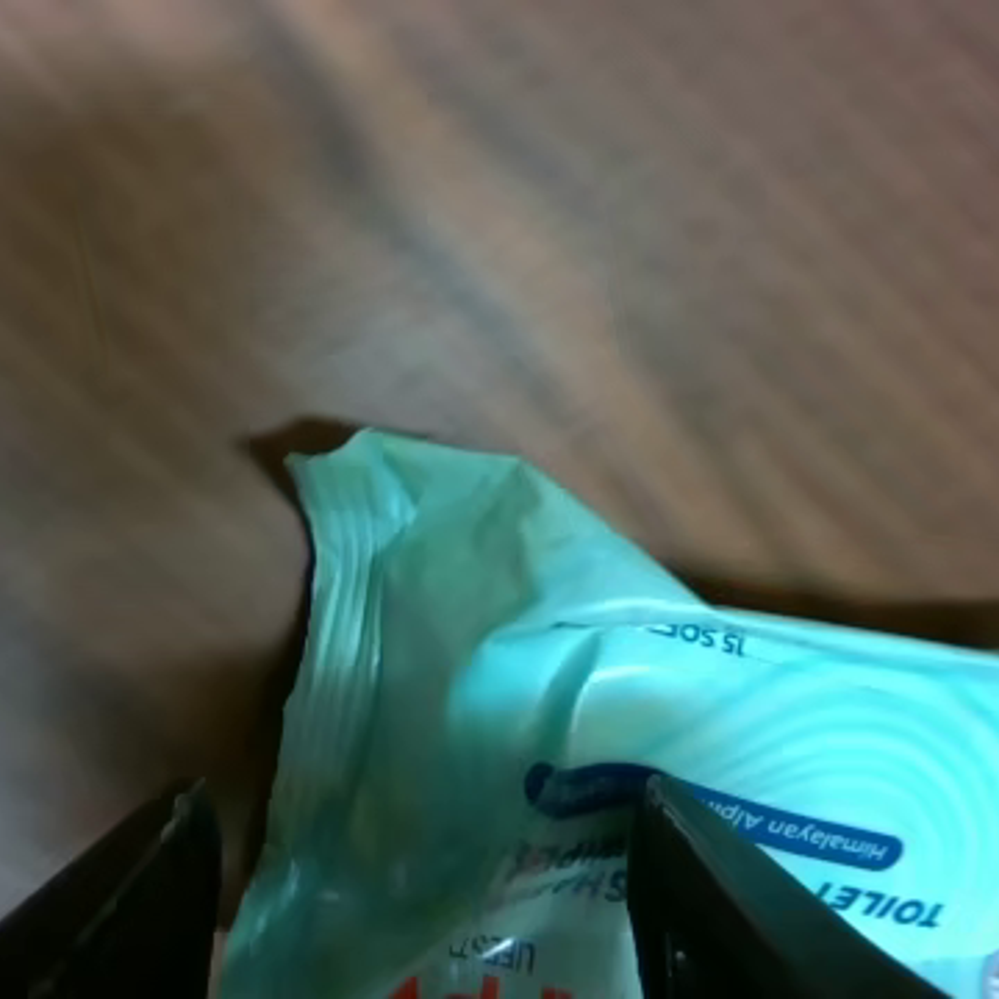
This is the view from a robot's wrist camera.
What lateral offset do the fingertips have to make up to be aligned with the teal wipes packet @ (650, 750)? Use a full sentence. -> Centering the tool tip on the teal wipes packet @ (650, 750) calls for a sideways translation of 1.0 inches right.
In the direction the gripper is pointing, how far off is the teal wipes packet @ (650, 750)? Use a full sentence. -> The forward distance from the fingertips along the gripper's pointing direction to the teal wipes packet @ (650, 750) is 0.3 inches.
